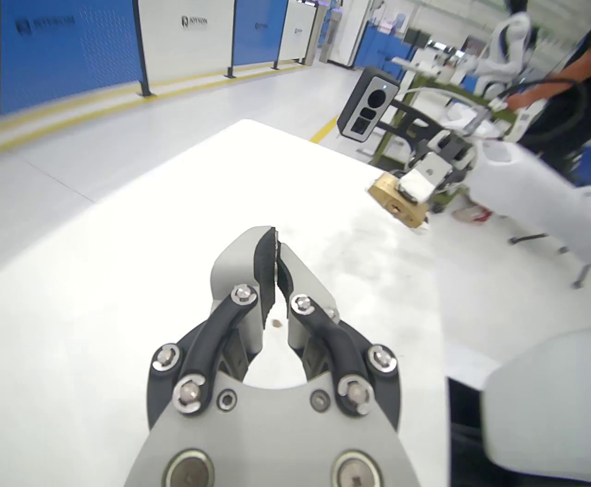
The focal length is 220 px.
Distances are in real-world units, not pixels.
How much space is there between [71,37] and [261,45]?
9.408 feet

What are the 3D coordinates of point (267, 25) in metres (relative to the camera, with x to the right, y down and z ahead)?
(-0.188, -3.396, 3.201)

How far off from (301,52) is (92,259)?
19.120 feet

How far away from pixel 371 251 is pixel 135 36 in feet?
8.827

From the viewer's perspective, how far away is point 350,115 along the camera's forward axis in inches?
9.16

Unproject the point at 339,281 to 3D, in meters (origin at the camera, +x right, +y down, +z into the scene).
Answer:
(0.097, 0.058, 0.358)

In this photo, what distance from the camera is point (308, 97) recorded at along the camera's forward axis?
10.756 feet

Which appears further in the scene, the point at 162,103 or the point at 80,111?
the point at 162,103

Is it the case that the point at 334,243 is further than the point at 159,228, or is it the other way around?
the point at 334,243

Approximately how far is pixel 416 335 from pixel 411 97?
1.664 m

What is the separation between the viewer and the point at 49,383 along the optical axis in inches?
7.70

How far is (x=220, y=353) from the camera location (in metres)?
0.073

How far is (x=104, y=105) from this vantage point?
69.90 inches

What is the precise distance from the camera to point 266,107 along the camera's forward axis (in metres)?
2.635

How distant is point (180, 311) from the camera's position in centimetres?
27.4

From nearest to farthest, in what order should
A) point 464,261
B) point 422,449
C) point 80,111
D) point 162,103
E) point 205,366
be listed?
1. point 205,366
2. point 422,449
3. point 464,261
4. point 80,111
5. point 162,103

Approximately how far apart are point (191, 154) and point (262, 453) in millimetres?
558

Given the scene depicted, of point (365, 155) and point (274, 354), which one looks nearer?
point (274, 354)

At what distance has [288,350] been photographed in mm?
271

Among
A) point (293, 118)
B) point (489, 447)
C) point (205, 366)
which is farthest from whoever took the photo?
point (293, 118)

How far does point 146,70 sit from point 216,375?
114.61 inches

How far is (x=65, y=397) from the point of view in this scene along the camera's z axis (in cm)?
19.3

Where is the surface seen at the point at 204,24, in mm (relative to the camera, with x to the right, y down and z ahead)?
(-837, -2489, 2309)
